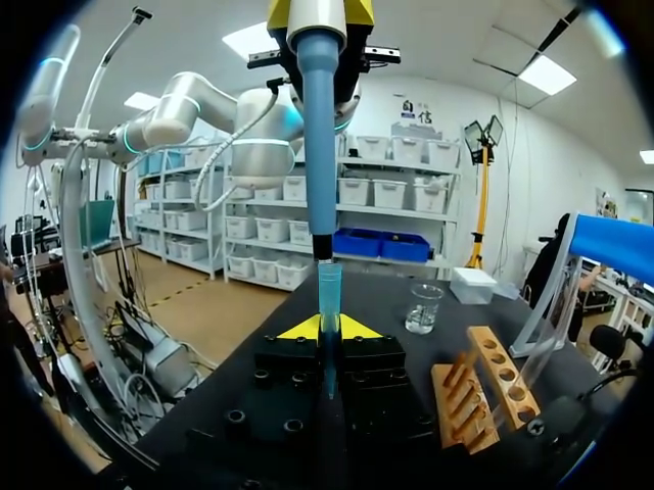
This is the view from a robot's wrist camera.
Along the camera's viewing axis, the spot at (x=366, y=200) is 1.86 meters out.
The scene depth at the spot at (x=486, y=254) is 2.03 meters.
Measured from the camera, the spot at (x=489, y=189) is 1.91 meters away.
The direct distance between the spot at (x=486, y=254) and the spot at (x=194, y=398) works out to 2.71 meters.
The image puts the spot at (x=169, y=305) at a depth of 1.54 meters.
